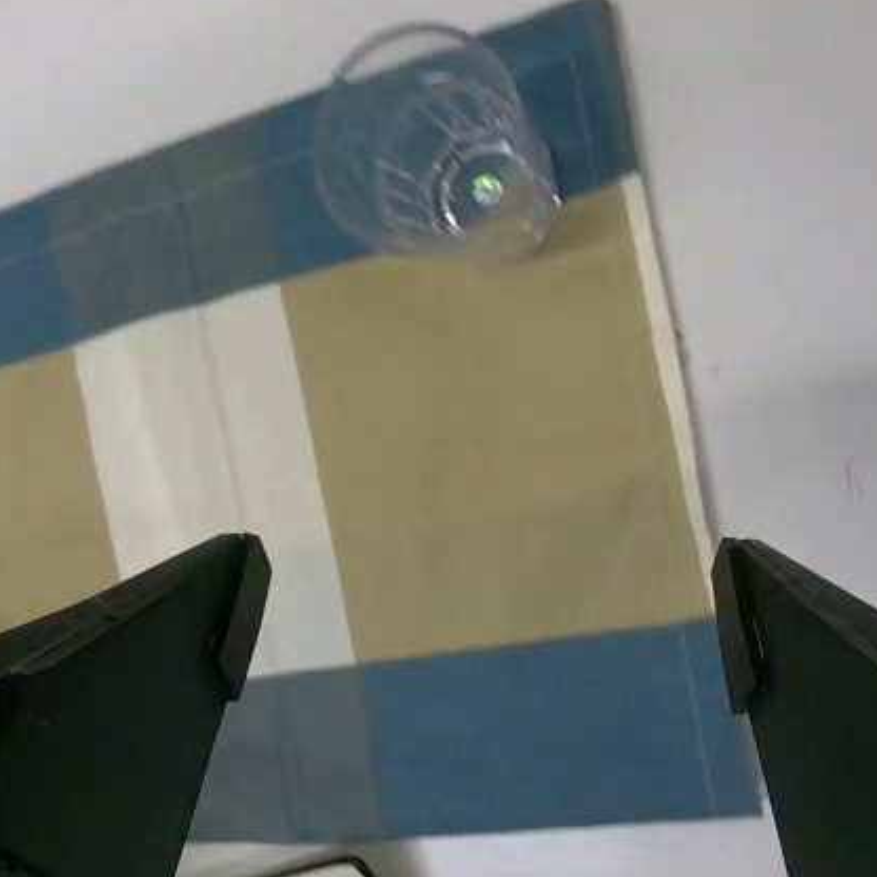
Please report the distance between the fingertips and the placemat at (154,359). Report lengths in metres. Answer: 0.353m
